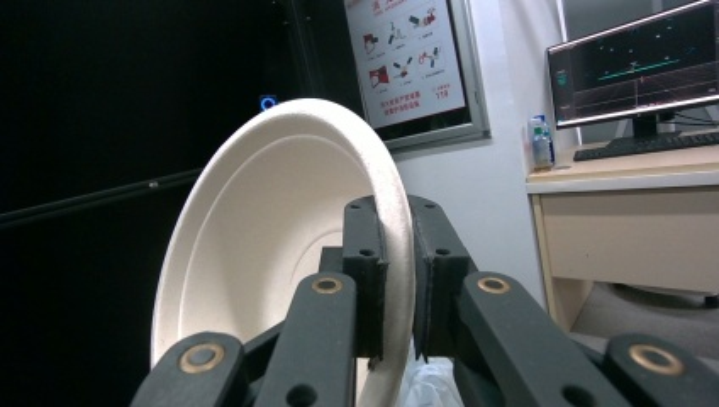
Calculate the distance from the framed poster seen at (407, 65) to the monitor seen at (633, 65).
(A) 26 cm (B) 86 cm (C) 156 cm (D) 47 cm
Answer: (B) 86 cm
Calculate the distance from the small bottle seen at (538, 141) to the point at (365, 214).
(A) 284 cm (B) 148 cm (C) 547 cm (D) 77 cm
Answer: (B) 148 cm
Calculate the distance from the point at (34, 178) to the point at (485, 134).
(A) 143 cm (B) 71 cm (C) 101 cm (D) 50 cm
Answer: (A) 143 cm
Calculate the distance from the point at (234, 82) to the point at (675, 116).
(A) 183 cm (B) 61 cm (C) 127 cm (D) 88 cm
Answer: (A) 183 cm
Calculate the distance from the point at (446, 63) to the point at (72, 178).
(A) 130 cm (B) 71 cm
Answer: (A) 130 cm
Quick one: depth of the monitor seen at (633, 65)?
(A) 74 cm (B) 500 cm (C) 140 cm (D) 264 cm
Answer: (C) 140 cm
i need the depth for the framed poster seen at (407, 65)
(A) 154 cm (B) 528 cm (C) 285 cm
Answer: (A) 154 cm
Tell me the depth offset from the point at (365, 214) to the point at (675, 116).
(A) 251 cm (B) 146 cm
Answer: (B) 146 cm
